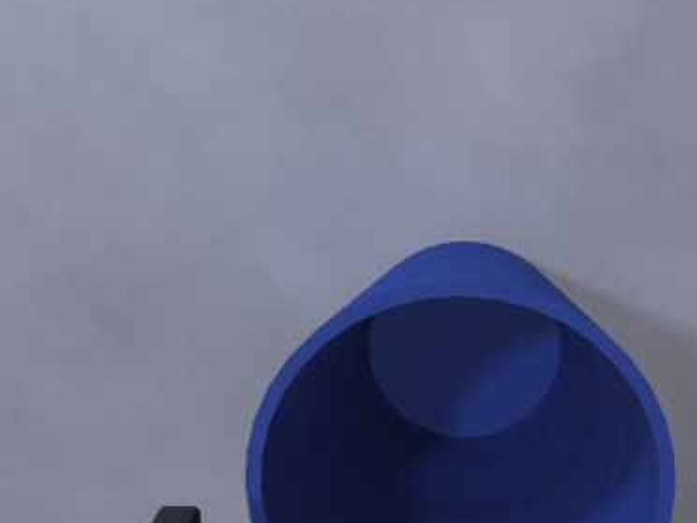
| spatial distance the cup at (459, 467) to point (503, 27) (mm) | 115 |
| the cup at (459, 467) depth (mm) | 250 |
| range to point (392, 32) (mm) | 240 |
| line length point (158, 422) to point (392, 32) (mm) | 127 |
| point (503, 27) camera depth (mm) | 236 |
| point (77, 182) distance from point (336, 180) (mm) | 69 |
